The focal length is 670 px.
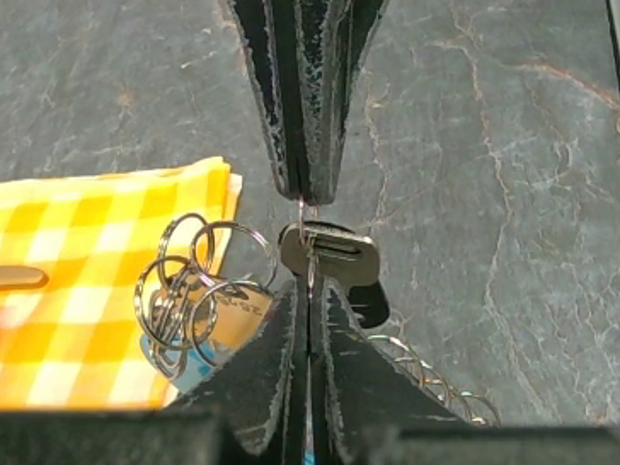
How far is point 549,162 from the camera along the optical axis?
374mm

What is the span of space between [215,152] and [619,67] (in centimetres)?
26.8

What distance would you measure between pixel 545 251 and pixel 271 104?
0.245 meters

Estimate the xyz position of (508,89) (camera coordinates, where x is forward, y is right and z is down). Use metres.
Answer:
(0.422, 0.127, -0.092)

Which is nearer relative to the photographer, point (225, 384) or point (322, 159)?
point (225, 384)

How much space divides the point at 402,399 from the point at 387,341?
24.8 centimetres

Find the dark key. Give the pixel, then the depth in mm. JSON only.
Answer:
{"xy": [334, 258], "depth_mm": 143}

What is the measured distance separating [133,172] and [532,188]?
0.266 meters

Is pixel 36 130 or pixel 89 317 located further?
pixel 36 130

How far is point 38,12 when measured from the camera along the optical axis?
0.694 meters

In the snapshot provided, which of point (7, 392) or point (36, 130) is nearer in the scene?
point (7, 392)

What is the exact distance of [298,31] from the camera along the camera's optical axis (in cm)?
12.2

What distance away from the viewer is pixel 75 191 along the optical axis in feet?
1.531

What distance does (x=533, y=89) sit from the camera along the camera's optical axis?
0.415 m

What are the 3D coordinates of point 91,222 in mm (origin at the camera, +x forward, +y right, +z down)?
(442, -144, -7)

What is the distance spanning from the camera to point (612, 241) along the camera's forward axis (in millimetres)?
331

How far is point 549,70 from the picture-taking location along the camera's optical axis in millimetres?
422

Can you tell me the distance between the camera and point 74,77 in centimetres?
58.6
